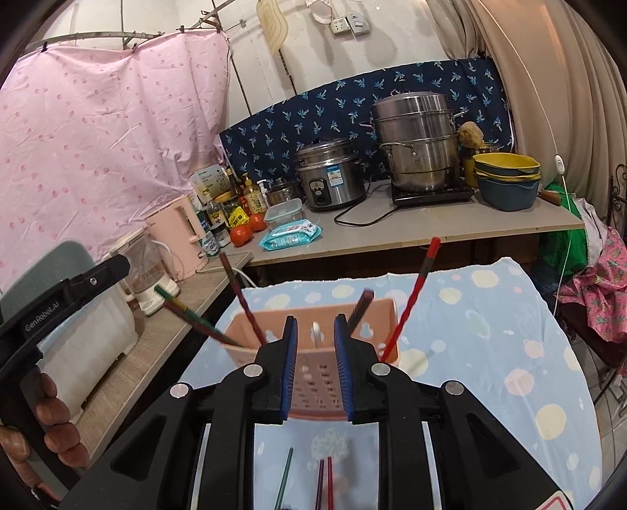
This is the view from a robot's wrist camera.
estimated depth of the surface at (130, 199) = 68.4 centimetres
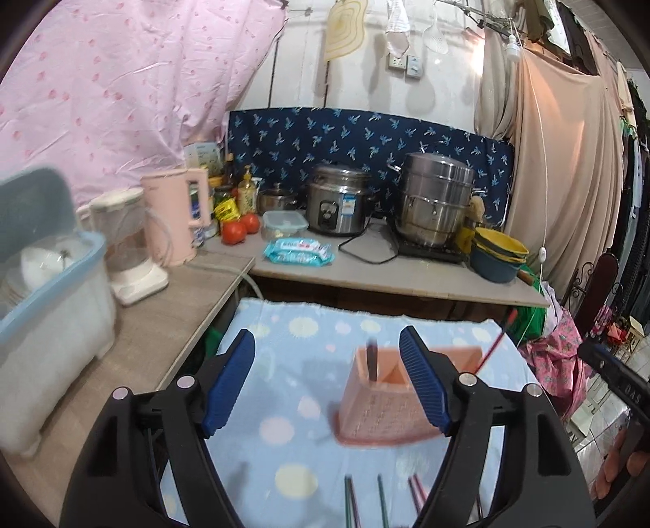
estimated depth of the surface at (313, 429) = 29.9 centimetres
